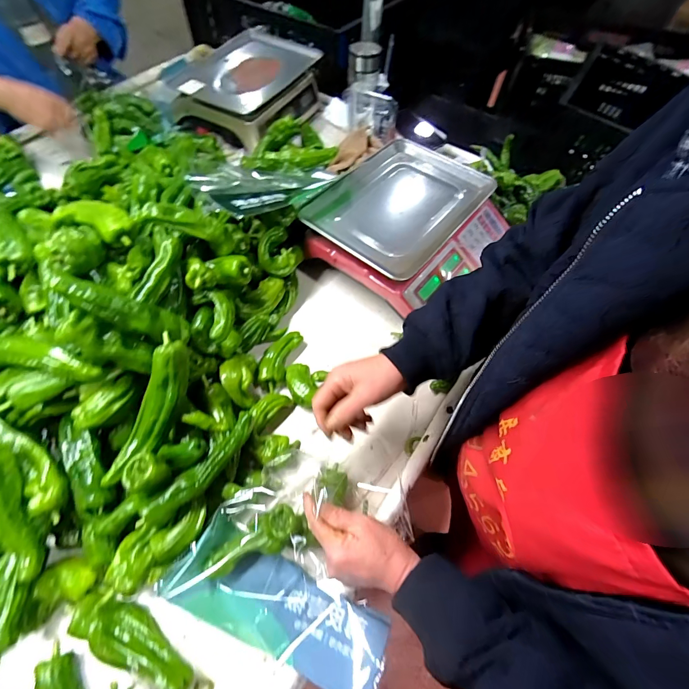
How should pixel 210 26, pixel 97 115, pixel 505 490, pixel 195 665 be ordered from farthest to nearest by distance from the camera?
1. pixel 210 26
2. pixel 97 115
3. pixel 195 665
4. pixel 505 490

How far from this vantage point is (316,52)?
2.860ft

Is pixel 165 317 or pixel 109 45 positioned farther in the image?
pixel 109 45

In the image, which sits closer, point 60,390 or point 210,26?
point 60,390

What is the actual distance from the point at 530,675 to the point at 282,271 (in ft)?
1.831

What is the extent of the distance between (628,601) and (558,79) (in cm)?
139.3

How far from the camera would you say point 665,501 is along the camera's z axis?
0.198 meters

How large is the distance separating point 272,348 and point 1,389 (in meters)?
0.325

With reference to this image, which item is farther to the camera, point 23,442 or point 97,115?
point 97,115

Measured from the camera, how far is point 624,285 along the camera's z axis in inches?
8.23

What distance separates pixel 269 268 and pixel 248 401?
221mm

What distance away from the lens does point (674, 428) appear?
0.672 ft

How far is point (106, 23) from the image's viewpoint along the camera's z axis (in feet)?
2.878

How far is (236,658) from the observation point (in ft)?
1.341

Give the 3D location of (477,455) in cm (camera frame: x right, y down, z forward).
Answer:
(13.7, 11.4, 36.7)

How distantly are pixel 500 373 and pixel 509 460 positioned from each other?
0.068m

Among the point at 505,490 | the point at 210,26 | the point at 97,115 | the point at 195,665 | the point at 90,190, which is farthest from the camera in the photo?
the point at 210,26

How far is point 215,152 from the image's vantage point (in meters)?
0.833

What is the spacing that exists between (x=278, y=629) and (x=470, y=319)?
1.335ft

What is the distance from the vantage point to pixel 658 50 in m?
1.154

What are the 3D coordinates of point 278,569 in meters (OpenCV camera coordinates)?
(-0.081, 0.273, 0.432)

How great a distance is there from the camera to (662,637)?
0.188 metres

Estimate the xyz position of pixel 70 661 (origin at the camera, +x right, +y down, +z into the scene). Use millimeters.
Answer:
(-298, 345, 387)
